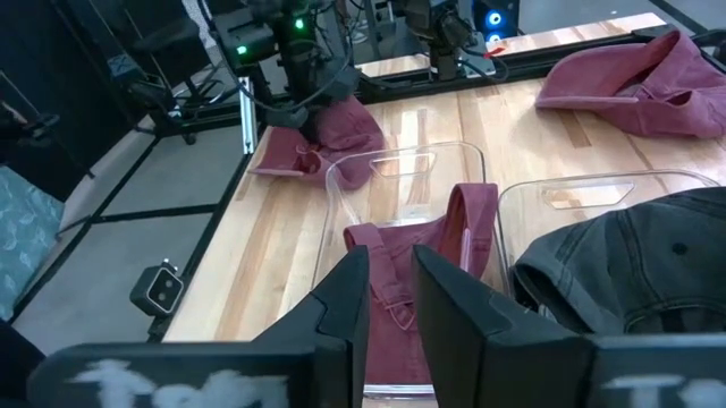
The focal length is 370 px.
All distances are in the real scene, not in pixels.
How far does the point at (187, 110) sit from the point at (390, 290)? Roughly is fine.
69 cm

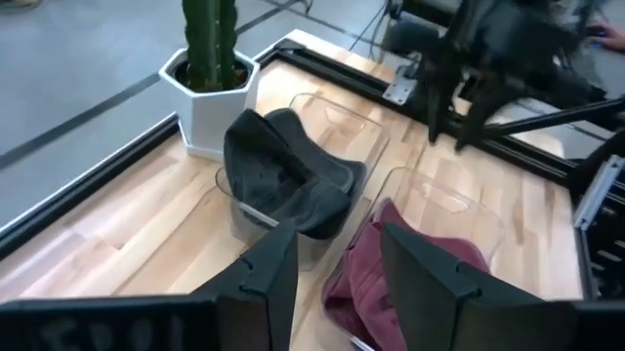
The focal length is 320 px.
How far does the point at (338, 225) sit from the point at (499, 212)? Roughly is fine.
36 cm

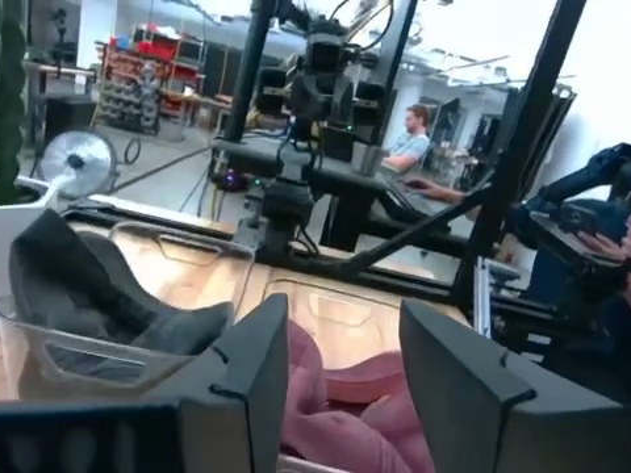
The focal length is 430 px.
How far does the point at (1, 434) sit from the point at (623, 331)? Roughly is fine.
125 cm

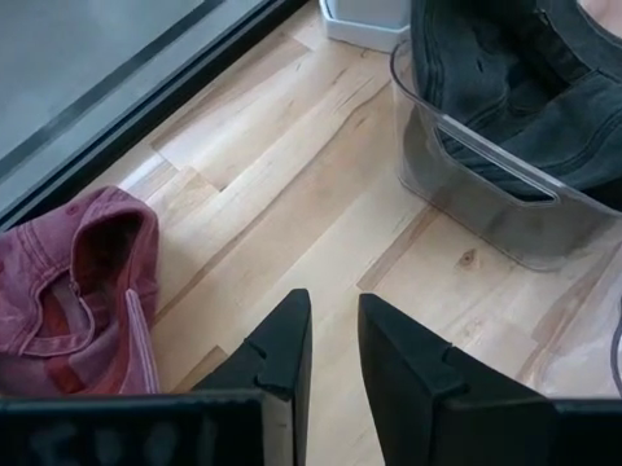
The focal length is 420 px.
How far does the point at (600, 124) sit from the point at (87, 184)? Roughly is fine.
38 cm

